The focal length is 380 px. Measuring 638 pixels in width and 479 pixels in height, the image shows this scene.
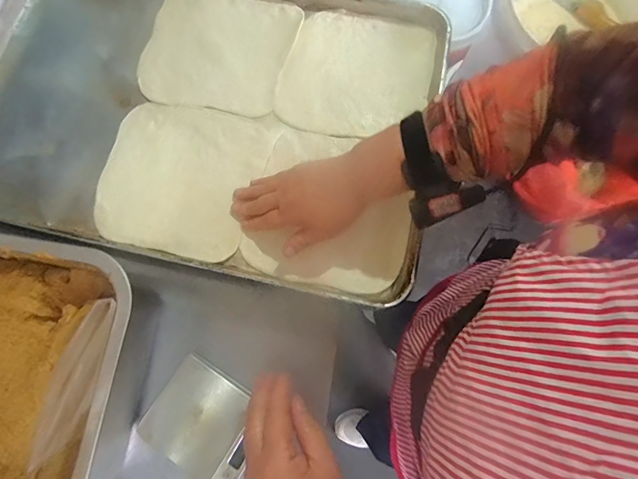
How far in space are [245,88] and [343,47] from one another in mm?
144

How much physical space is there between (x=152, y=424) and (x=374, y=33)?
0.566 m

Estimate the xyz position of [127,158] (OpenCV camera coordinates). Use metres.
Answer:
(-0.242, -0.102, 0.458)

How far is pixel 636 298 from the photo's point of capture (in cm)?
19.0

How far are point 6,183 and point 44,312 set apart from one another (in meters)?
0.189

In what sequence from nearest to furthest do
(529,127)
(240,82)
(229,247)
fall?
1. (529,127)
2. (229,247)
3. (240,82)

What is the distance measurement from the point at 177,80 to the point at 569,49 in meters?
0.427

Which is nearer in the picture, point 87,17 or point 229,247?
point 229,247

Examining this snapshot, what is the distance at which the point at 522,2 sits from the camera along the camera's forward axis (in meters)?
0.829

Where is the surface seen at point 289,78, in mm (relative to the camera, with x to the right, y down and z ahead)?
(-41, -212, 490)

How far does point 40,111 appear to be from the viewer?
1.508 feet

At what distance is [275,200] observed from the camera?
40.9 cm

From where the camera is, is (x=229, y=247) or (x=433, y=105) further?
(x=229, y=247)

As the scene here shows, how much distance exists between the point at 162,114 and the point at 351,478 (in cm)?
114.1

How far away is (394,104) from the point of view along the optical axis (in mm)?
490

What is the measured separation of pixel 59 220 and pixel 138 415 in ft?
0.820

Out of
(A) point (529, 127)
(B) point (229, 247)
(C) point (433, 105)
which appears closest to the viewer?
(A) point (529, 127)

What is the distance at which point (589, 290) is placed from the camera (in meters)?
0.211

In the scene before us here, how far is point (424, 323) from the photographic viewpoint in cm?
46.2

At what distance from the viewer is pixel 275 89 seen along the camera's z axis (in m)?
0.487

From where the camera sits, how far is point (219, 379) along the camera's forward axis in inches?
17.17

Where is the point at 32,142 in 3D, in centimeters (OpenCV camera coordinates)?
(-36.7, -12.4, 45.3)

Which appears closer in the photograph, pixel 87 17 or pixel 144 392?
pixel 144 392
